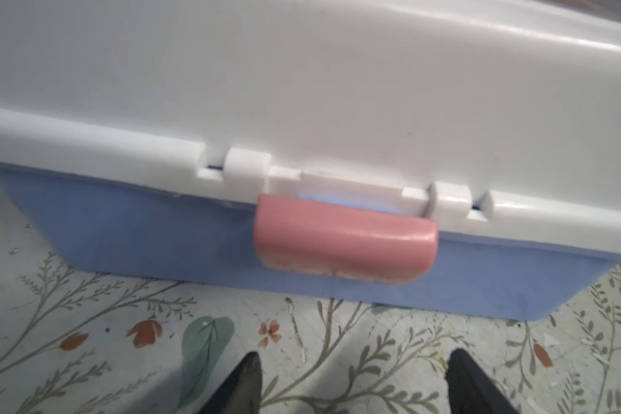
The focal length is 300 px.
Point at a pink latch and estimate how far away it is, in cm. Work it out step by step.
Location: (323, 238)
Edges: (254, 228), (434, 257)
Apparent size = √((434 − 254)² + (257 − 228)²) = 182 px
Real size ≈ 5.0 cm
Depth = focal length × real size / apparent size = 300 × 5.0 / 182 = 8.2 cm
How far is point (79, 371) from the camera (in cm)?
11.2
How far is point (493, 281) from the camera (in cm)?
12.8
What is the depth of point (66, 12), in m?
0.064
